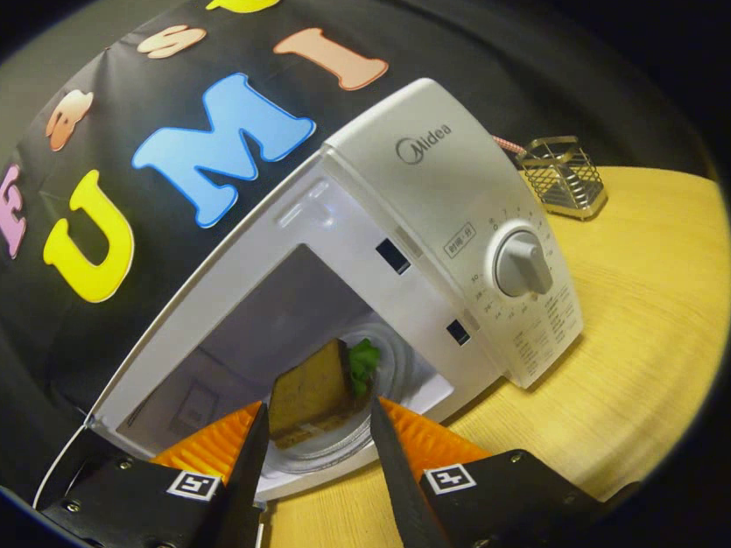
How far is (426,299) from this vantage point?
0.540 feet

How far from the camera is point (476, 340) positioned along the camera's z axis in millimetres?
181

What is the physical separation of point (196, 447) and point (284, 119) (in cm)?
62.5

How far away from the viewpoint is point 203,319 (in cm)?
13.9

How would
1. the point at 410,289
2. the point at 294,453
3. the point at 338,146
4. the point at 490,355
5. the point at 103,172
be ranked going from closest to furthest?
the point at 338,146, the point at 410,289, the point at 490,355, the point at 294,453, the point at 103,172

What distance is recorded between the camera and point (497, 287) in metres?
0.146

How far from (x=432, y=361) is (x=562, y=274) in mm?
112

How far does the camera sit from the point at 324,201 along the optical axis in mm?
137

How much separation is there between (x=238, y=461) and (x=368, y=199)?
0.135 meters

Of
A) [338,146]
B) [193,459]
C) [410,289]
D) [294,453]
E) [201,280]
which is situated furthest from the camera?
[294,453]

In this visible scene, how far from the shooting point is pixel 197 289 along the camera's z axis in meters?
0.134

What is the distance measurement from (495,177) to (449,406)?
7.64 inches

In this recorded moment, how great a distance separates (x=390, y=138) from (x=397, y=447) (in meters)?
0.144

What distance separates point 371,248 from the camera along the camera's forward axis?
0.149 metres

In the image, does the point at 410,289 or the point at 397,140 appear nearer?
the point at 397,140

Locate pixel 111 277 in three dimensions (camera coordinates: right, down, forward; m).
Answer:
(-0.603, -0.005, 0.490)

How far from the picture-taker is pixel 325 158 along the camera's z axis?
4.78 inches

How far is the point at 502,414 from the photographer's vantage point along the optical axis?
19.0cm

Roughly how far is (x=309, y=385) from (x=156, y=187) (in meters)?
0.572

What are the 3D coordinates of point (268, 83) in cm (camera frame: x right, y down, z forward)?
(-18.5, -49.0, 47.0)

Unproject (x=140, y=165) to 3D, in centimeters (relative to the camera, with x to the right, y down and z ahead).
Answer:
(-48.7, -29.9, 45.5)

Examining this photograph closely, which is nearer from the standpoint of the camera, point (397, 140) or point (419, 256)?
point (397, 140)
